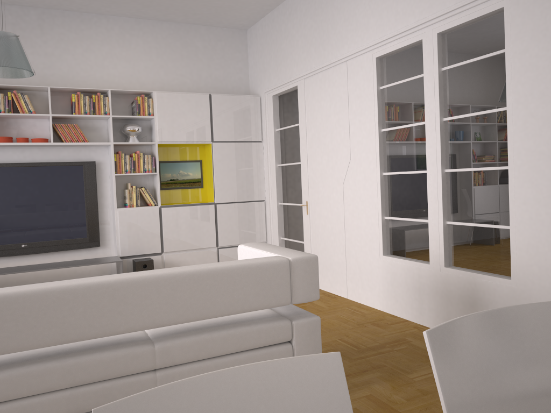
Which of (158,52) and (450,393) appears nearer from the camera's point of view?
(450,393)

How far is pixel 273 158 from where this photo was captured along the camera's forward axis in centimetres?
644

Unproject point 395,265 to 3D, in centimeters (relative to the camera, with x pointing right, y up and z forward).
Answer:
(109, -62, 431)

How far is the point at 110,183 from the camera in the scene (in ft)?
19.9

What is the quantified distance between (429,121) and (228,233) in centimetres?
343

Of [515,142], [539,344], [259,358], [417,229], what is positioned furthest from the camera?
[417,229]

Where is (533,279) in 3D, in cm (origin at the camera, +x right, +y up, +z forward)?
(168, -54, 310)

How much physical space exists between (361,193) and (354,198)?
0.44ft

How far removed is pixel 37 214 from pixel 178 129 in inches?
77.8

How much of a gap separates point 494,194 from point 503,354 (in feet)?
8.04

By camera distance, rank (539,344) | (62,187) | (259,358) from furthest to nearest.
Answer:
1. (62,187)
2. (259,358)
3. (539,344)

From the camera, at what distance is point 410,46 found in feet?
13.3

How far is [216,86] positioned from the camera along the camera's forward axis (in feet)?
22.3

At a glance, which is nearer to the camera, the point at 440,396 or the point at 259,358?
the point at 440,396

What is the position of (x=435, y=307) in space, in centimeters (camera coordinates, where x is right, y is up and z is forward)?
(130, -91, 390)

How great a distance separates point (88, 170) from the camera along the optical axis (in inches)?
233

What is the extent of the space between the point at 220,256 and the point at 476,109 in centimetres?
398

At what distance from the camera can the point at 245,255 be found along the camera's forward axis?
126 inches

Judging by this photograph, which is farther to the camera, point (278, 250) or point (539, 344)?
point (278, 250)

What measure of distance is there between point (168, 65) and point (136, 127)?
1.09 metres

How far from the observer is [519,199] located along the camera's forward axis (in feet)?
10.4

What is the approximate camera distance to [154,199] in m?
6.14

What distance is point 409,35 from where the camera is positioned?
157 inches
